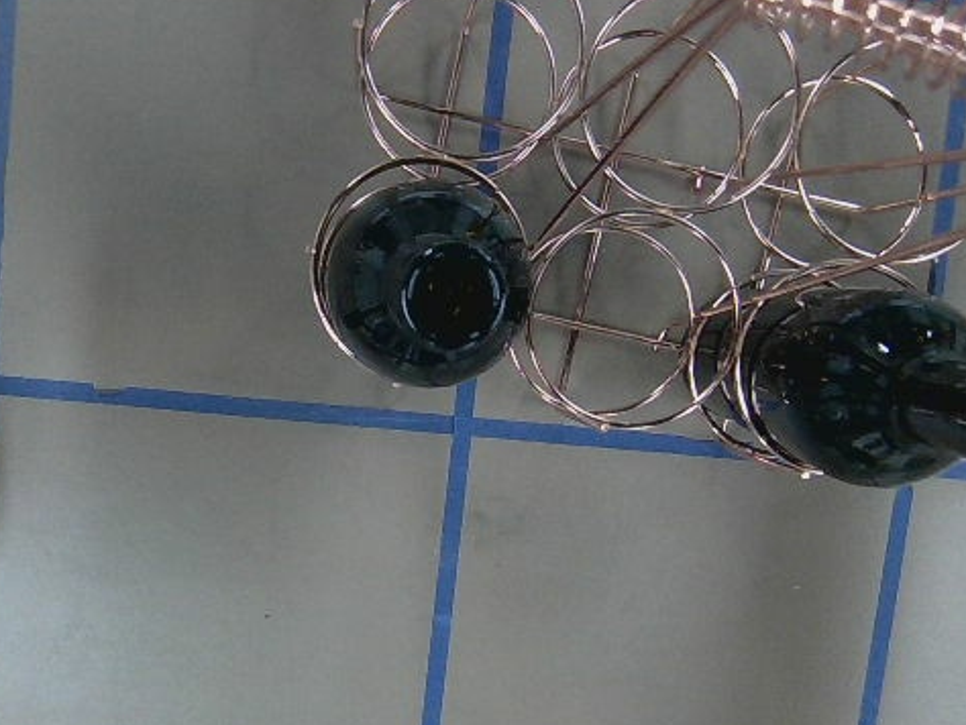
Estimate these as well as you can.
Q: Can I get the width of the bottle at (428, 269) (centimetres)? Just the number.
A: 7.0
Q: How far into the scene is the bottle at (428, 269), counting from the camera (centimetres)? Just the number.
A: 22.2
